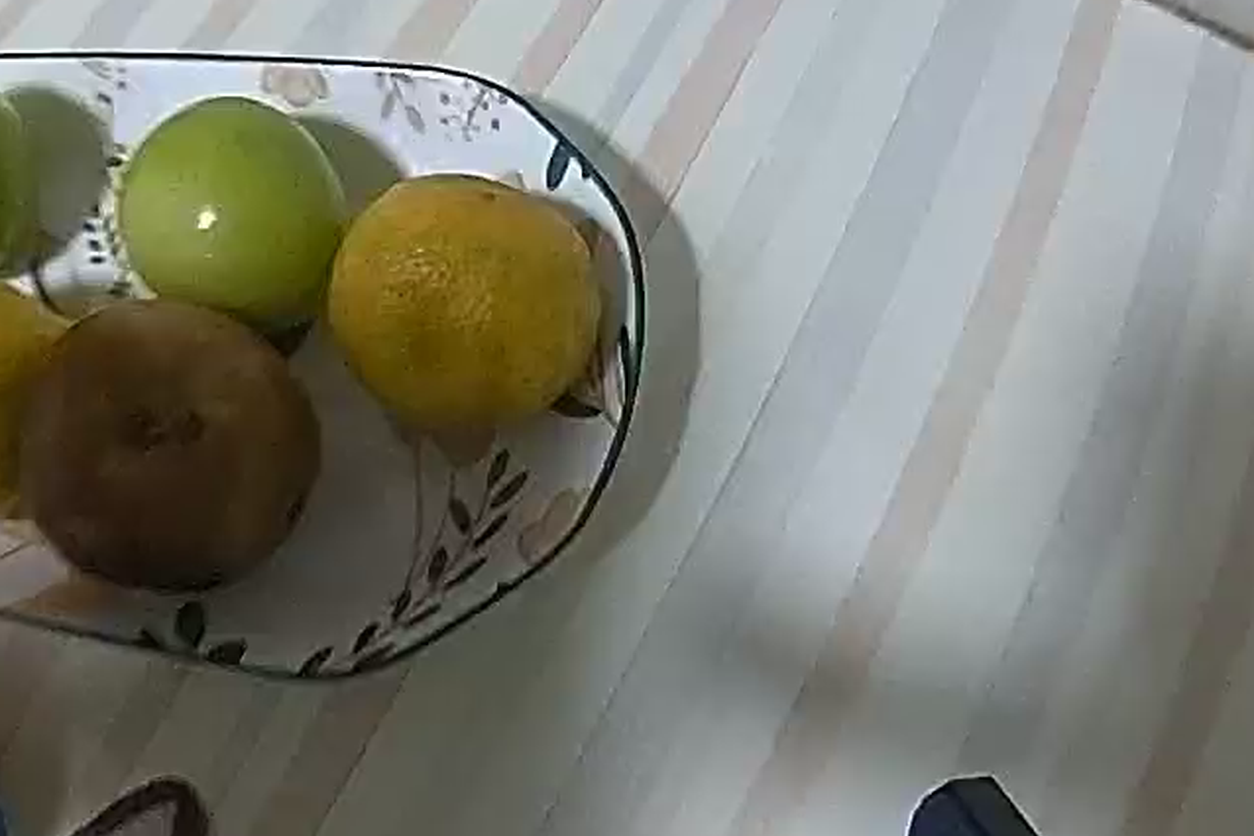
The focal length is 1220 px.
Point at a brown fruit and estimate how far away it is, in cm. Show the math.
Position in the image: (168, 443)
Edge pixels: (18, 425), (317, 468)
Size in the image = sqrt((317 - 18)^2 + (468 - 425)^2) = 302 px
Physical size ≈ 6.5 cm
Distance = focal length * physical size / size in the image = 1220 * 6.5 / 302 = 26.3 cm
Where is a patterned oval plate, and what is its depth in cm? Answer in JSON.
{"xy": [460, 612], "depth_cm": 25.6}
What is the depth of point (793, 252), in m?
0.302
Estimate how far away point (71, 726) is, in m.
0.292
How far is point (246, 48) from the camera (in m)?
0.353
